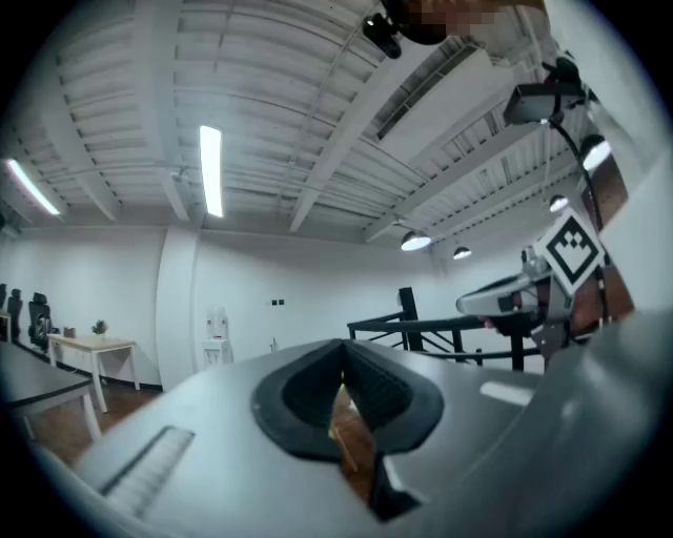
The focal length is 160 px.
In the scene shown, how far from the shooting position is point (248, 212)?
248.9 cm

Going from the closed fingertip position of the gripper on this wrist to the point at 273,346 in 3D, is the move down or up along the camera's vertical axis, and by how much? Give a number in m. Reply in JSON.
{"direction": "down", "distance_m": 1.187}

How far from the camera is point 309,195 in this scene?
1.987 meters

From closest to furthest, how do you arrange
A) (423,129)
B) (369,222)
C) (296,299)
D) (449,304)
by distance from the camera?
1. (423,129)
2. (296,299)
3. (369,222)
4. (449,304)

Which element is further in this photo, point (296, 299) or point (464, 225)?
point (464, 225)

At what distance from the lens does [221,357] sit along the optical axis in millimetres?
1547

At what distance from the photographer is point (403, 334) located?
1939 millimetres

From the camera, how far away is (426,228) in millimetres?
4030

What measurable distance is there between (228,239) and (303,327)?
193.2 centimetres

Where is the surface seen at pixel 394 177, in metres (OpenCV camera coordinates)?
(0.882, -1.392, 2.184)

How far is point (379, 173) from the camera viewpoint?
2100mm

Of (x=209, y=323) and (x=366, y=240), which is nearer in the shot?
(x=209, y=323)

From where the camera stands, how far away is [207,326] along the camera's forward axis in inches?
64.74

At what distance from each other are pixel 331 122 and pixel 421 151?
105.2cm

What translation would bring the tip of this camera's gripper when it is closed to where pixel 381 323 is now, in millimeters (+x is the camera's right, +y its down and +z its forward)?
(353, 420, 1144)

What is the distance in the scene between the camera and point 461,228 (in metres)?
4.495

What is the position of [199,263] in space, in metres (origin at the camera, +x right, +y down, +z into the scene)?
(-2.106, -0.052, 1.957)

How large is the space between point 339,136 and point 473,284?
567.8 centimetres

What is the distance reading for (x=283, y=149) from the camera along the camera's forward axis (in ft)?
5.027

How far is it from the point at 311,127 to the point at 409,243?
2.108 m

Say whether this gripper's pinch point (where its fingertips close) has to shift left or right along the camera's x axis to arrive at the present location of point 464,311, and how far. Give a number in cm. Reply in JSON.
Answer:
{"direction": "right", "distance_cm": 16.5}

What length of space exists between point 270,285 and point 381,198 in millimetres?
2428

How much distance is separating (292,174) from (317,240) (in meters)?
1.413

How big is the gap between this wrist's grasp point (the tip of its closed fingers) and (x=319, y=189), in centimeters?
194.5

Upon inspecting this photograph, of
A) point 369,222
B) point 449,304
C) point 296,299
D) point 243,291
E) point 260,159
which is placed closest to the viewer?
point 260,159

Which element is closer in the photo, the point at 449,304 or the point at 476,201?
the point at 476,201

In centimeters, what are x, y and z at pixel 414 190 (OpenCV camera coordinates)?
(137.5, -136.1, 251.0)
